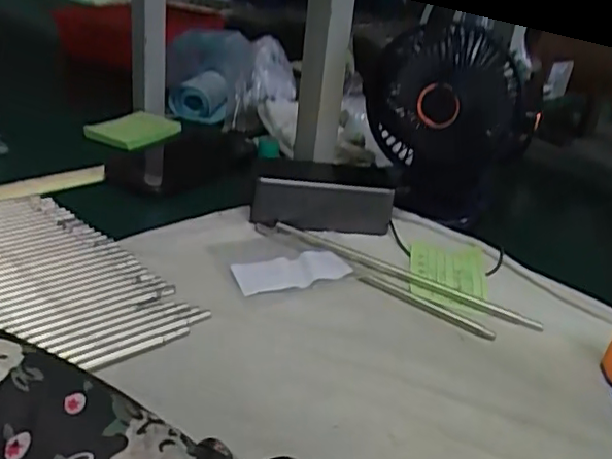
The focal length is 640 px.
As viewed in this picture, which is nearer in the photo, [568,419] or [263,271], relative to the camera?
[568,419]

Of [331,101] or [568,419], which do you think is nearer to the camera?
[568,419]

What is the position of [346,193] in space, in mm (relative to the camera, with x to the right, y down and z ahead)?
(37, -32, 579)

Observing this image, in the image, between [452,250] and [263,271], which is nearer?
[263,271]

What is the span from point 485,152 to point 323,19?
20.6 centimetres

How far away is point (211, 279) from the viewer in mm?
482

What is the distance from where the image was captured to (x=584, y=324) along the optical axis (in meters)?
0.505

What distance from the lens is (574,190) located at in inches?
35.83

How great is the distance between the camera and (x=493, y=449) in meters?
0.372

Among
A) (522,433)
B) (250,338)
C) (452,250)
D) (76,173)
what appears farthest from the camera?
(76,173)

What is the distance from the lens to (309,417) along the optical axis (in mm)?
384

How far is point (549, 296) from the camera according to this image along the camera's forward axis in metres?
0.540

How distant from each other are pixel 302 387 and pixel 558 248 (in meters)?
0.695

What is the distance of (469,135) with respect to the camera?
62.2 centimetres

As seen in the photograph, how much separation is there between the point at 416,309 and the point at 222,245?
16.7 cm

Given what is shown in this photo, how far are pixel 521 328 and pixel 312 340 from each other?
17.3 cm

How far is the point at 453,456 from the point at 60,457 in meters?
0.235

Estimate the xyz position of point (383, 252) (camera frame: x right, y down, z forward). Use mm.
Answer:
(70, 21, 575)

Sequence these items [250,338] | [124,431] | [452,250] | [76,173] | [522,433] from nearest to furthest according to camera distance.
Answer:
1. [124,431]
2. [522,433]
3. [250,338]
4. [452,250]
5. [76,173]

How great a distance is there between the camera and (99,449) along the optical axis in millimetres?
209

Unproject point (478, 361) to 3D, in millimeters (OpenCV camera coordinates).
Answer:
(120, 92, 448)

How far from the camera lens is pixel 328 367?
1.350 ft

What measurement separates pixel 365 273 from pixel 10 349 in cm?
33.8
